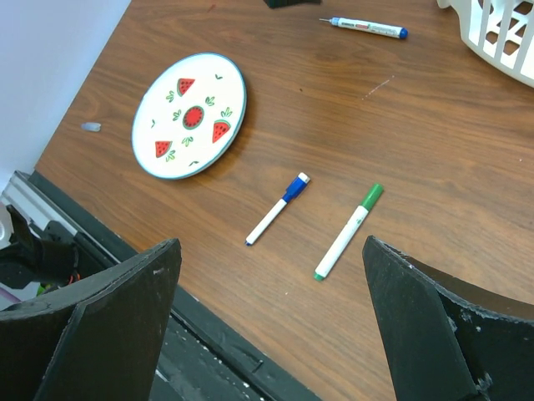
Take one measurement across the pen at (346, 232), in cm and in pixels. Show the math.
Real span ≈ 12.4 cm
Edges: (316, 279), (379, 185)
Span in pixels = √((379 - 316)² + (279 - 185)²) = 113 px
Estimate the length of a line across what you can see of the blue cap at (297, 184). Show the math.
Real span ≈ 3.9 cm
Edges: (285, 200), (306, 175)
Span in pixels = √((306 - 285)² + (200 - 175)²) = 33 px
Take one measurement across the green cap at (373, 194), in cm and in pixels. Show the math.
Real span ≈ 3.0 cm
Edges: (365, 207), (380, 184)
Span in pixels = √((380 - 365)² + (207 - 184)²) = 27 px
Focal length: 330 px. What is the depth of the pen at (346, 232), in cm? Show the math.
Depth = focal length × real span / span in pixels = 330 × 12.4 / 113 = 36.2 cm
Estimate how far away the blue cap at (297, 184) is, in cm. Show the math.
Depth = focal length × real span / span in pixels = 330 × 3.9 / 33 = 39.0 cm
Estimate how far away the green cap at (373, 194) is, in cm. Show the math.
Depth = focal length × real span / span in pixels = 330 × 3.0 / 27 = 36.7 cm
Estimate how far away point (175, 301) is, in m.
0.434
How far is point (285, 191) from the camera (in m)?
0.408
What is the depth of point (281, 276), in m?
0.382
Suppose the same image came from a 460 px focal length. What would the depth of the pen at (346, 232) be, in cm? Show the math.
Depth = focal length × real span / span in pixels = 460 × 12.4 / 113 = 50.5 cm
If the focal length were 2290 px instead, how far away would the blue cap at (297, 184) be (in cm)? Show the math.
Depth = focal length × real span / span in pixels = 2290 × 3.9 / 33 = 270.6 cm
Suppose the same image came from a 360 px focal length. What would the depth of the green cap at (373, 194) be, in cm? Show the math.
Depth = focal length × real span / span in pixels = 360 × 3.0 / 27 = 40.0 cm
